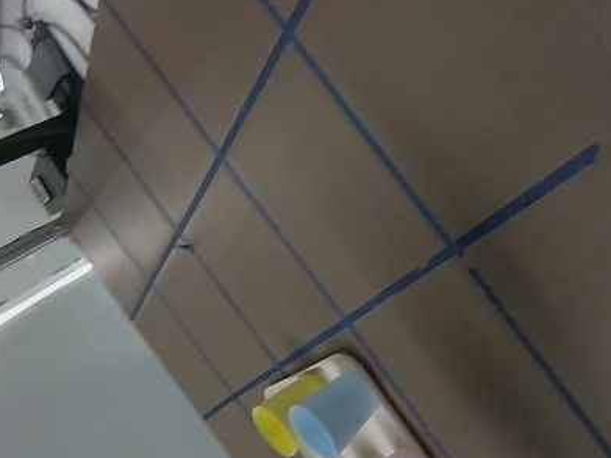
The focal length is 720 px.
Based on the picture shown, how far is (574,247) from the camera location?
51.1 cm

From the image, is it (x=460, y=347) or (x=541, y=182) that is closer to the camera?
(x=541, y=182)

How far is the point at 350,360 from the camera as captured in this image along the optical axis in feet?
2.802

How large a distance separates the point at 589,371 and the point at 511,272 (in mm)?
101

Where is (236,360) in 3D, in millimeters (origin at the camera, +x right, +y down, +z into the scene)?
(-106, 205, 1148)

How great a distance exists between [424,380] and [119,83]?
0.533 m

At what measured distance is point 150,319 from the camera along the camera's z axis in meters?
1.366

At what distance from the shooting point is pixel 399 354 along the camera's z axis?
30.43 inches

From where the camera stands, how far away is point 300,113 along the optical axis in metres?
0.682

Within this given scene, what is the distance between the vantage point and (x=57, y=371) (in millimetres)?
2296

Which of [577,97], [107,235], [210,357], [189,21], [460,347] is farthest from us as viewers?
[107,235]

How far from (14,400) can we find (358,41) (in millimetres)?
1994

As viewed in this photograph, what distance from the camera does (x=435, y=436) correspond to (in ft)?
2.646

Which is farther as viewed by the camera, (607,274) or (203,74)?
(203,74)

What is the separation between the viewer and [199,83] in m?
0.791

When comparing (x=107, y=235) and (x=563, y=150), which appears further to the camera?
(x=107, y=235)

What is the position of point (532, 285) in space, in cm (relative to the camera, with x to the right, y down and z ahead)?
(18.1, 4.5, 56.5)

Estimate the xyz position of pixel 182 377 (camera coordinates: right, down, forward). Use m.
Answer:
(-0.232, 0.282, 1.408)

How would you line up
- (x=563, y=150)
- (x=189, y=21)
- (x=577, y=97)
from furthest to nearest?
(x=189, y=21), (x=563, y=150), (x=577, y=97)

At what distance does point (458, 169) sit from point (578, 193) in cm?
10.6

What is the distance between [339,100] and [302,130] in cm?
7.5

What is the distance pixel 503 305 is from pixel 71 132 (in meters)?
0.888

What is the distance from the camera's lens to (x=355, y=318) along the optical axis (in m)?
0.806
